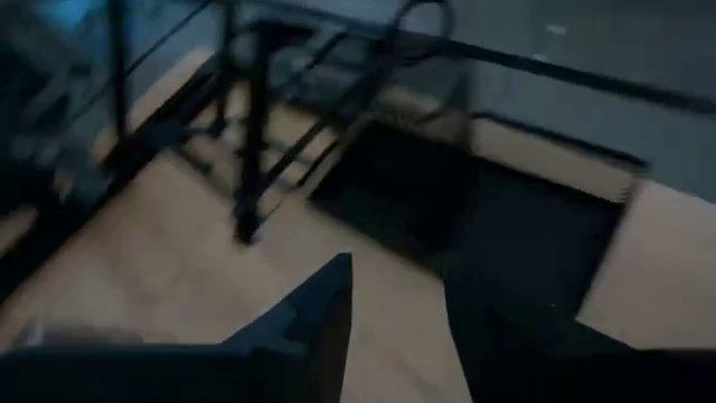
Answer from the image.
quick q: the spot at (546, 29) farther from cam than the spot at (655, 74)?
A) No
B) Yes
B) Yes
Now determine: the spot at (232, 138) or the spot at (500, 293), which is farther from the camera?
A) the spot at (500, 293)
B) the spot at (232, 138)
B) the spot at (232, 138)
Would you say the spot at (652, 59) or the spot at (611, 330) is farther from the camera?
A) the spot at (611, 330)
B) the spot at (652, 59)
B) the spot at (652, 59)
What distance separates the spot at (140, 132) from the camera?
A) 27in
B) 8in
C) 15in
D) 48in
A) 27in
